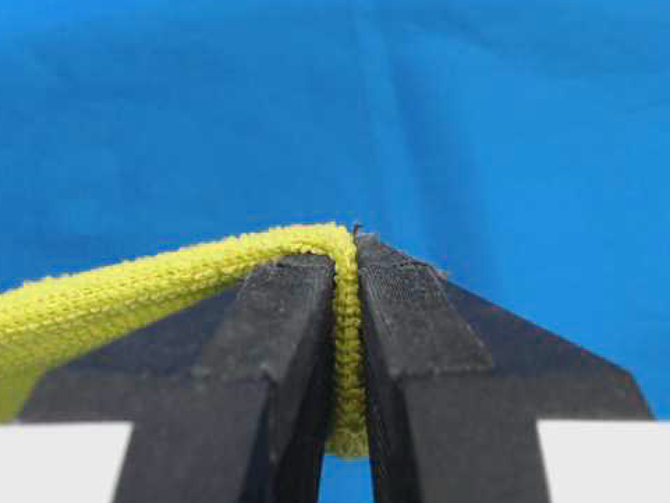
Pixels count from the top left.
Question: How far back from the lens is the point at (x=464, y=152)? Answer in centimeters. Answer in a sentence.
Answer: The distance from the camera to the point at (x=464, y=152) is 26.4 centimetres.

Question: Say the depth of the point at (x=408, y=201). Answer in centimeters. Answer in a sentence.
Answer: The camera's distance to the point at (x=408, y=201) comes out to 26.3 centimetres.

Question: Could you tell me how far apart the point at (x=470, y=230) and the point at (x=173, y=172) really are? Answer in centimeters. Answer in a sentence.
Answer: Measured in 3D, the distance from the point at (x=470, y=230) to the point at (x=173, y=172) is 9.2 centimetres.

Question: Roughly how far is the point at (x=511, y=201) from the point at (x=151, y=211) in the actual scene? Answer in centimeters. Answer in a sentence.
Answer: The distance from the point at (x=511, y=201) to the point at (x=151, y=211) is 10.9 centimetres.

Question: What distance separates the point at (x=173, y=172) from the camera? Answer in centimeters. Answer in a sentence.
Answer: In this image, the depth of the point at (x=173, y=172) is roughly 27.3 centimetres.

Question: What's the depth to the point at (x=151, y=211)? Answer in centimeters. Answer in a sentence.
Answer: Seen from the camera, the point at (x=151, y=211) lies at a depth of 27.1 centimetres.

